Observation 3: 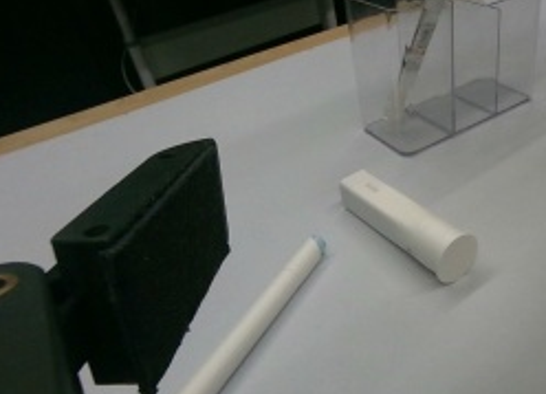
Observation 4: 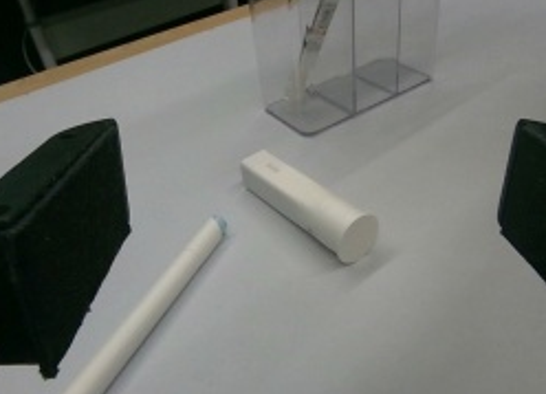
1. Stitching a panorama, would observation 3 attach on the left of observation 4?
yes
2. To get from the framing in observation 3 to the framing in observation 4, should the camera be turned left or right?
right
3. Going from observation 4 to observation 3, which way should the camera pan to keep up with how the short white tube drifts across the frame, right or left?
right
